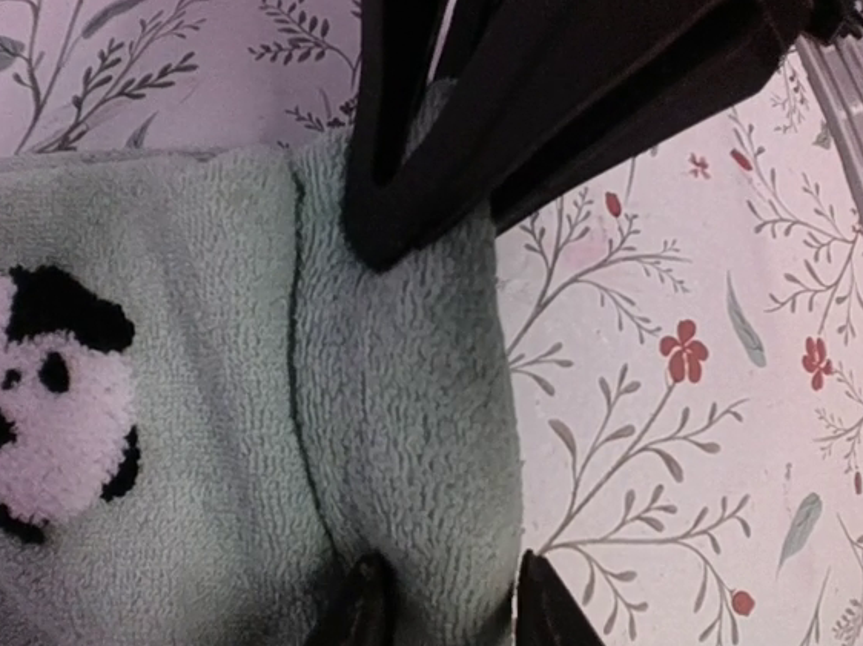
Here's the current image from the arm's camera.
Q: Along the gripper frame's vertical axis, how far is the black-and-white panda motif at [51, 441] from where the gripper points (cm)?
A: Up 2.7 centimetres
Q: Tell me whether the hand should shift up or down, as the wrist camera sees it, to point at the green towel at [215, 411].
A: Up
Q: Lateral offset, tool tip to the green towel at [215, 411] (cm)?
A: Left 4.7 centimetres
Q: How far must I translate sideways so my jaws align with the thick lip at [857, 95] (cm)?
A: Right 23.6 centimetres
Q: Vertically, in the gripper's view, how far is the thick lip at [857, 95] from the jaws' center line (cm)?
A: Up 10.5 centimetres
Q: Estimate how much forward motion is left before the fingertips draw even with the green towel at [215, 411]. Give it in cm.
A: 1.5 centimetres
Q: The black-and-white panda motif at [51, 441], left of the hand or right of it?
A: Left
Q: Ignoring left-right and up-down, how far ahead of the fingers along the approach axis is the thick lip at [857, 95] (cm)?
A: 19.5 centimetres
